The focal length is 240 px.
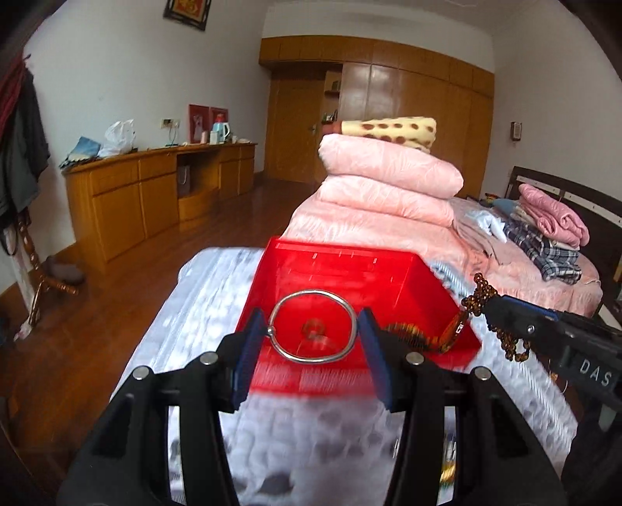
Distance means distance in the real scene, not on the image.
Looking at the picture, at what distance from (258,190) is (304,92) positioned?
1973 millimetres

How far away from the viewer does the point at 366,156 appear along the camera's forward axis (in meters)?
0.908

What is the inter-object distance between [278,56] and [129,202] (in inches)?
125.32

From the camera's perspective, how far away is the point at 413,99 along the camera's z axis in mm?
2608

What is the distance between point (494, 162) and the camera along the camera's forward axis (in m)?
2.437

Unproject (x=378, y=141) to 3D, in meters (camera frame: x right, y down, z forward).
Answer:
(0.281, -0.485, 0.913)

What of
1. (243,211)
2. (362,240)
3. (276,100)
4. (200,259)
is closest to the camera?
(200,259)

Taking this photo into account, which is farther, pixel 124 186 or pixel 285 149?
pixel 285 149

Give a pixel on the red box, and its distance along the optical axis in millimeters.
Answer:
(350, 273), 398 millimeters

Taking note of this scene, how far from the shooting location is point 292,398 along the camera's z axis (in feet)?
0.662

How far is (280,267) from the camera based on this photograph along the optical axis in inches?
15.39

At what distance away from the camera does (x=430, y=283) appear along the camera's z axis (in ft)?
1.054

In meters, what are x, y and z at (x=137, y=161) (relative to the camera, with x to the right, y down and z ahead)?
(-1.110, -0.596, 1.126)

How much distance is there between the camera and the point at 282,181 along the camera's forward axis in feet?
12.638

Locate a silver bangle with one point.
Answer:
(312, 326)

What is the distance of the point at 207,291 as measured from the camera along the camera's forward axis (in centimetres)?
33.5

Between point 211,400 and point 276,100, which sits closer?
point 211,400

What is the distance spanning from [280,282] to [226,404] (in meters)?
0.320

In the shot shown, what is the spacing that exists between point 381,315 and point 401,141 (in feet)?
2.872
